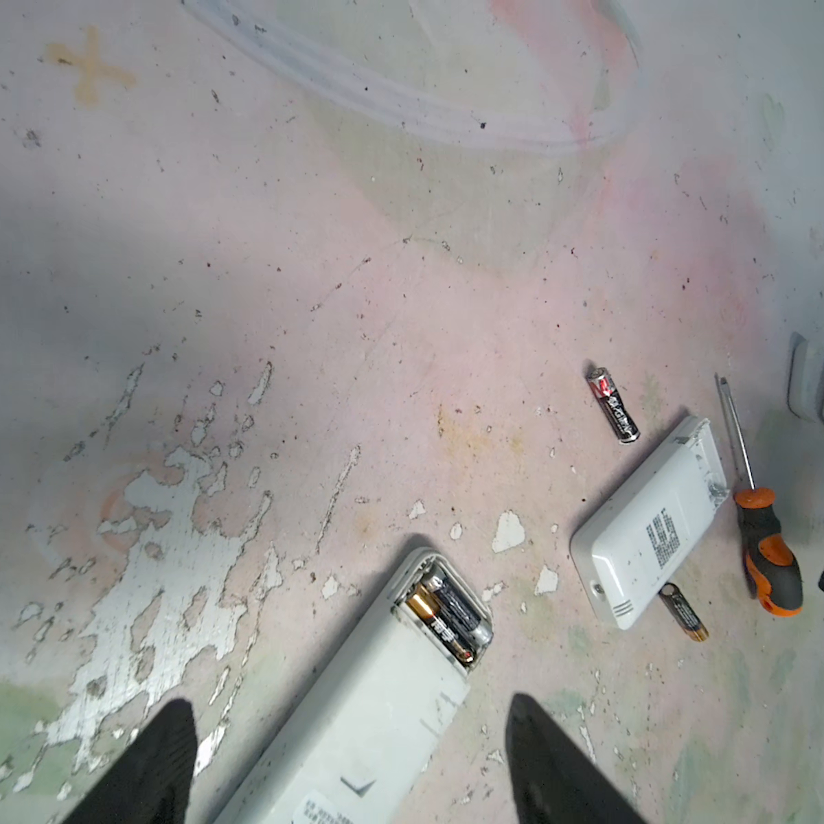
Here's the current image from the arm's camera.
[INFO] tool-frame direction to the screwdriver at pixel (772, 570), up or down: Down
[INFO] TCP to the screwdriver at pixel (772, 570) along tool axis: 171 mm
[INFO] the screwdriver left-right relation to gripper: Right
